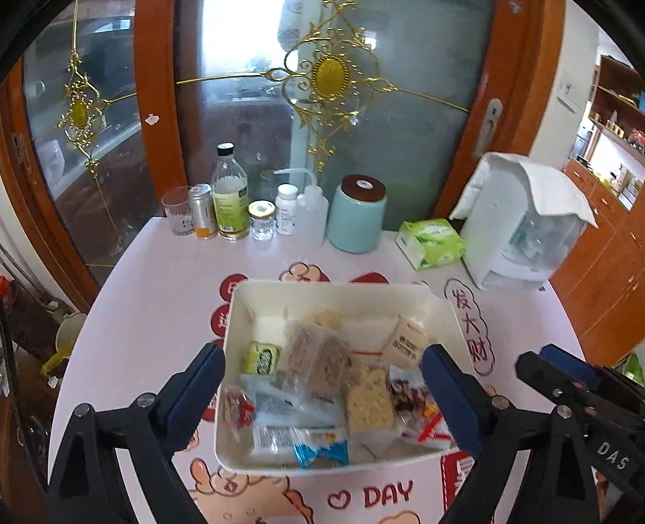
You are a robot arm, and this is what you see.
[request] Please tell me the depth of point (332, 241) as seen from the camera.
Options: 766 mm | 1094 mm | 537 mm | 1563 mm
[reply] 537 mm
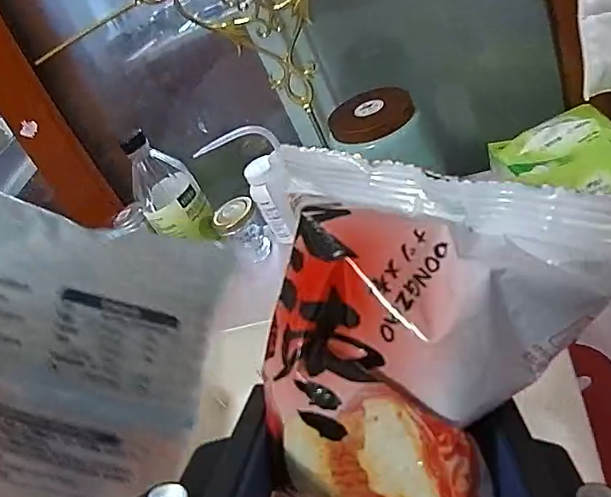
[request] Please tell me the depth of point (375, 424) as seen from the camera.
Options: 25 mm | 13 mm | 87 mm | 47 mm
[reply] 87 mm
